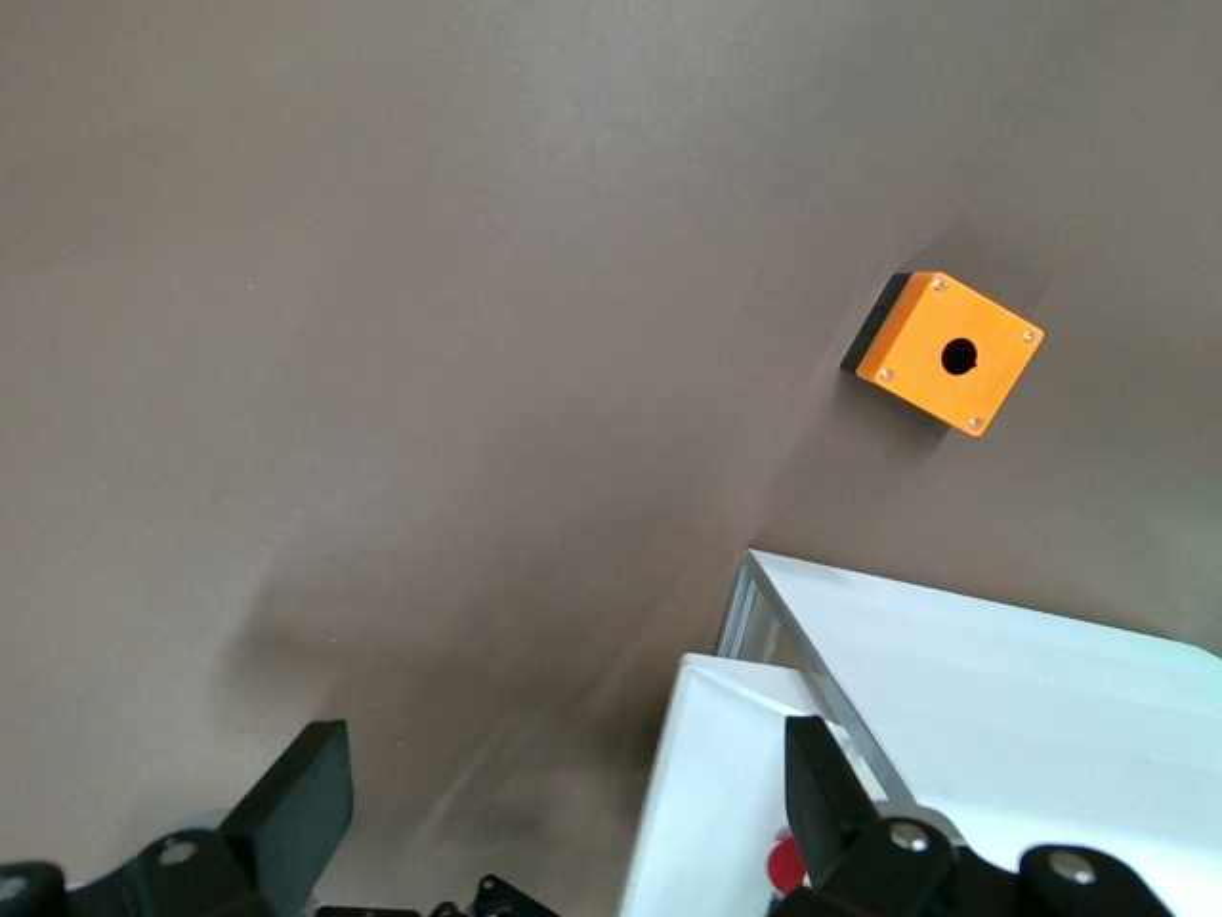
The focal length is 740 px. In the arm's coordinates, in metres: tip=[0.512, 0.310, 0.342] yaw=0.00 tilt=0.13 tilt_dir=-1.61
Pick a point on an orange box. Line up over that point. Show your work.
Orange box: at (936, 344)
Going straight down, the gripper lands at: (596, 425)
Offset right in the image ~ 0.199 m
Offset up in the image ~ 0.058 m
Image right, in the arm's axes = (cos(yaw), sin(yaw)) = (cos(0.00), sin(0.00)) = (1.000, 0.000)
Image up, in the arm's axes = (-sin(yaw), cos(yaw)) = (0.000, 1.000)
Move = offset right * image right + offset up * image up = 0.199 * (1.000, 0.000) + 0.058 * (0.000, 1.000) = (0.199, 0.058) m
New position = tip + move = (0.512, 0.310) + (0.199, 0.058) = (0.711, 0.368) m
Distance to move = sqrt(0.199**2 + 0.058**2) = 0.207 m
Lined up before moving (within 0.02 m)? 0.207 >= 0.02, so no
